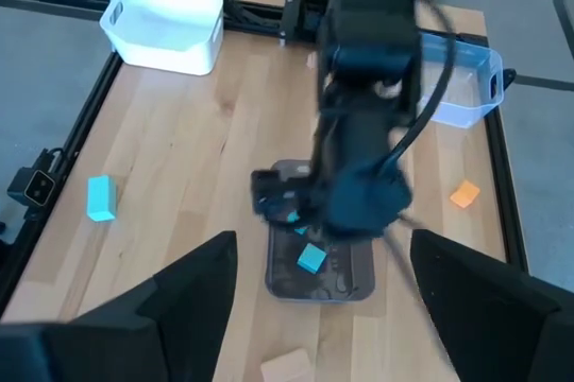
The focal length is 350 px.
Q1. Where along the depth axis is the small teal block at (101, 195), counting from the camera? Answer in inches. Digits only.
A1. 20.4

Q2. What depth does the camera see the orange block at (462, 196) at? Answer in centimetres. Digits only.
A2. 56.9

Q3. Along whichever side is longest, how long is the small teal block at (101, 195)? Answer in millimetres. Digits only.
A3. 69

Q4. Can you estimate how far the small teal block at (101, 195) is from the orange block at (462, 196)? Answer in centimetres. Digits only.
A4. 57.5

